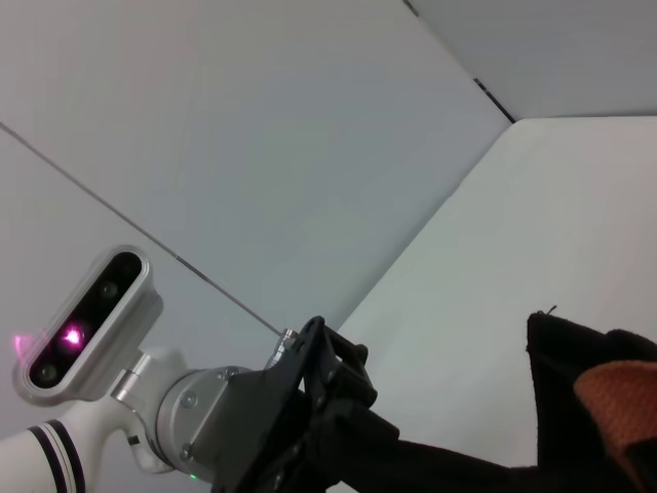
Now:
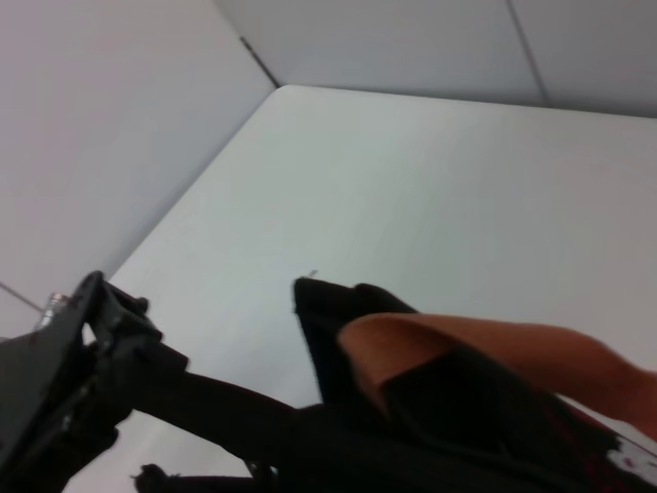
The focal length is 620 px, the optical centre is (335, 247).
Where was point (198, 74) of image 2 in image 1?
[431, 117]
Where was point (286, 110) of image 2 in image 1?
[521, 145]
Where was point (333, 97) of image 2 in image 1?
[573, 127]
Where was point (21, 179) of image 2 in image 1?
[272, 225]
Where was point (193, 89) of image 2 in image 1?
[425, 133]
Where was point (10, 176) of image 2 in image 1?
[263, 222]
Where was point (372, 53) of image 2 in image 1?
[618, 75]
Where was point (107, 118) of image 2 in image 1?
[345, 166]
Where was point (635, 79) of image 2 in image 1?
out of view
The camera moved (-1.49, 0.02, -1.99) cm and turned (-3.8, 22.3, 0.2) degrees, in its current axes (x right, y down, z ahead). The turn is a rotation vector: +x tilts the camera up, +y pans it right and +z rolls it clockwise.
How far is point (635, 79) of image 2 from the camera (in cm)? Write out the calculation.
Same point in image 1: out of view, so can't triangulate
Depth: about 44.5 cm
